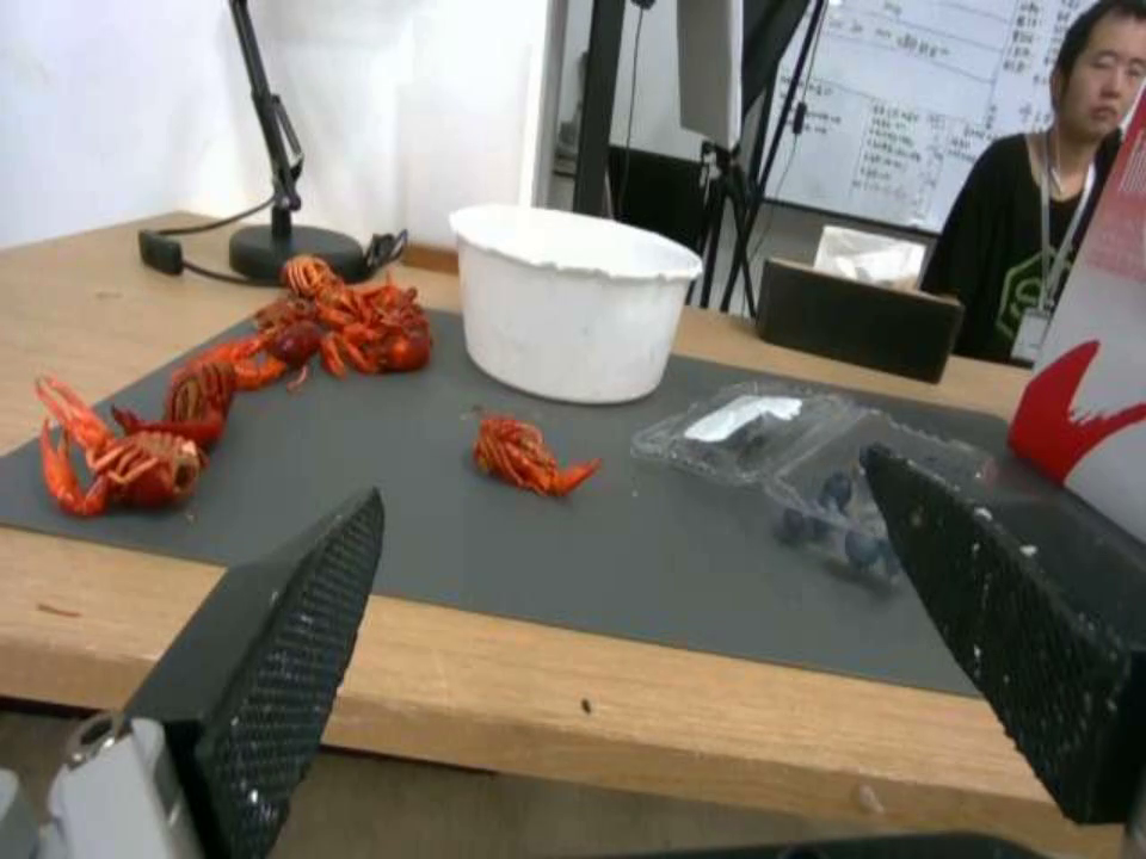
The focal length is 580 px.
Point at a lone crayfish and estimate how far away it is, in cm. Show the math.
Position in the image: (525, 455)
Edges: (476, 435), (584, 481)
Size in the image = sqrt((584 - 476)^2 + (481 - 435)^2) = 117 px
Physical size ≈ 7.0 cm
Distance = focal length * physical size / size in the image = 580 * 7.0 / 117 = 34.7 cm
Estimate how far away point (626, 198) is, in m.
2.597
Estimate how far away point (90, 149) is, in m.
0.786
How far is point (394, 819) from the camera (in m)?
1.013
